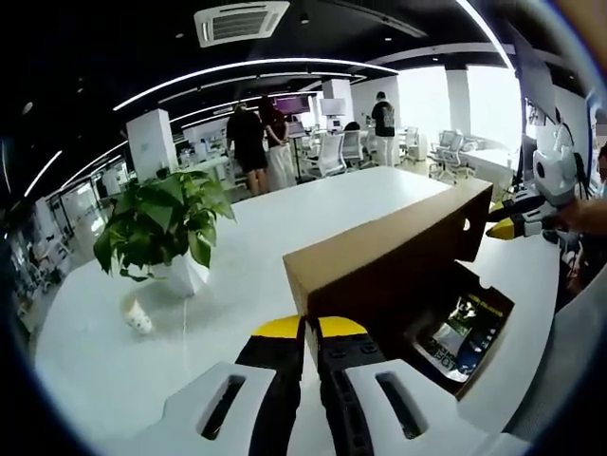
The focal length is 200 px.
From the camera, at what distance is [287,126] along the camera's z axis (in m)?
2.696

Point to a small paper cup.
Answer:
(138, 318)

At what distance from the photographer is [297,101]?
2.956m

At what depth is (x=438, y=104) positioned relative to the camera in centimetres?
359.3

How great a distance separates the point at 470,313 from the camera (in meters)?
0.211

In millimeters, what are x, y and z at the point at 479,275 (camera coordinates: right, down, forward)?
(406, 117, 343)

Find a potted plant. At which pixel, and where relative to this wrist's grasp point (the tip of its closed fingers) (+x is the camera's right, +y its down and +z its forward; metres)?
[166, 228], offset (-0.220, -0.047, 0.127)

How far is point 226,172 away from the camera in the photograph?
3.103 meters

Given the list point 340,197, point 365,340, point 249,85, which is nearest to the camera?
point 365,340

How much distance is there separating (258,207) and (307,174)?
2443 millimetres

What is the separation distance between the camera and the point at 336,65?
432.5cm

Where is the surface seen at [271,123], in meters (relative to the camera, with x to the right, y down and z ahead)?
(-0.546, -1.436, 2.523)

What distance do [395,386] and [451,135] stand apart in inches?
186.18

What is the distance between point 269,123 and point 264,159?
53.3 cm

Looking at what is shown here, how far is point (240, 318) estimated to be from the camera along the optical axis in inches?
14.21

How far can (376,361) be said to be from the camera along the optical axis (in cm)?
6.0

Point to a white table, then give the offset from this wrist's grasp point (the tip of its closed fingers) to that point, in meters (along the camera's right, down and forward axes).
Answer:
(190,342), offset (-0.243, 0.186, 0.179)

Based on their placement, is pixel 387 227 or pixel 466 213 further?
pixel 466 213

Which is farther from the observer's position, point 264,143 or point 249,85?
point 249,85

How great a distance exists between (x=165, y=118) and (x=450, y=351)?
20.796 ft
